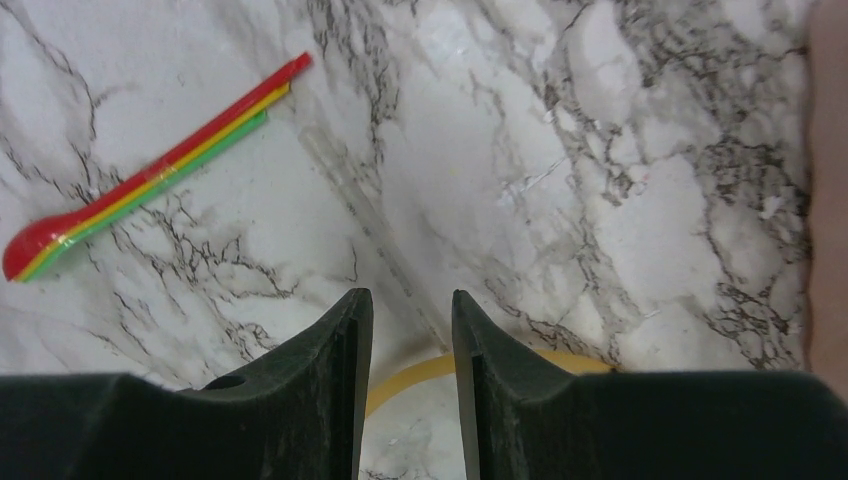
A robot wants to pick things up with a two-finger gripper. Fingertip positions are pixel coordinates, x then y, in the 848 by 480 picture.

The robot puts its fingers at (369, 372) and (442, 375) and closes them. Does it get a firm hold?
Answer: No

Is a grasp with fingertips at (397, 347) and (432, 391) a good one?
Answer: Yes

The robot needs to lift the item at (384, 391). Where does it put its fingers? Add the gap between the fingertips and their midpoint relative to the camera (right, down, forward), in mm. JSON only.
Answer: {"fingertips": [[383, 347], [427, 399]], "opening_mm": 31, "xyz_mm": [-9, 55, 181]}

